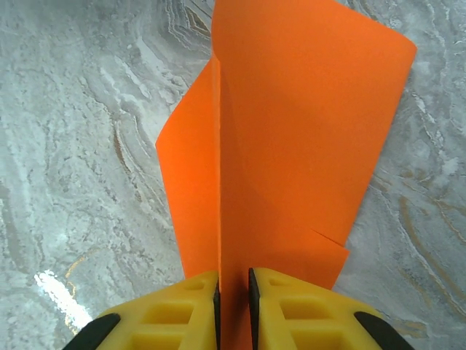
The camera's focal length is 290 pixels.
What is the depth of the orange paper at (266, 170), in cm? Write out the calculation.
Physical span ≈ 9.4 cm
Edges: (161, 134), (360, 202)
Apparent span = √((360 - 161)² + (202 - 134)²) = 210 px
Distance from the camera = focal length · physical span / apparent span = 290 · 9.4 / 210 = 13.0 cm
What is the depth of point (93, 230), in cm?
12.3
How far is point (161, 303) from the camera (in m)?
0.07
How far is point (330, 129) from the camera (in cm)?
12.4
